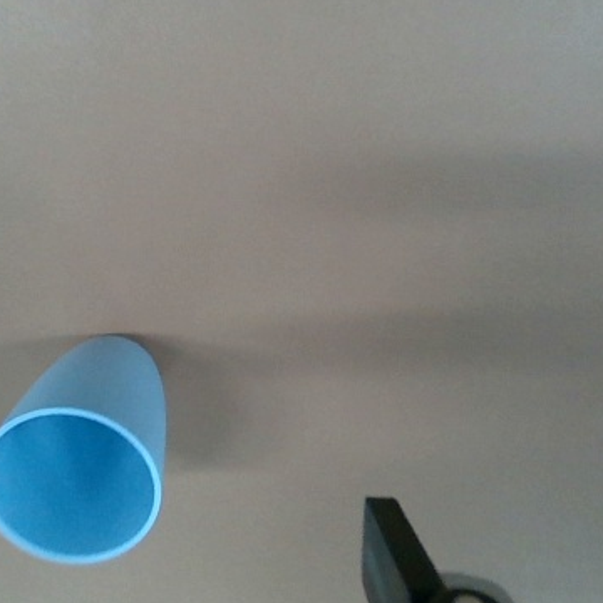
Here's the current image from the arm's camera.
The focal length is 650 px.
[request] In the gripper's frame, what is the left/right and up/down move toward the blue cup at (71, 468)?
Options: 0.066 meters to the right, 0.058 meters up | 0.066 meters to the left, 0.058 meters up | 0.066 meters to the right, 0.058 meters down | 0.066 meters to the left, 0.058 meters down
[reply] 0.066 meters to the left, 0.058 meters down
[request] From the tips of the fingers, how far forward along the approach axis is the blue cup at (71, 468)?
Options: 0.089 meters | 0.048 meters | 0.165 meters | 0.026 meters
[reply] 0.165 meters
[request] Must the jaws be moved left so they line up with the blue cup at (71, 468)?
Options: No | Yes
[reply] Yes
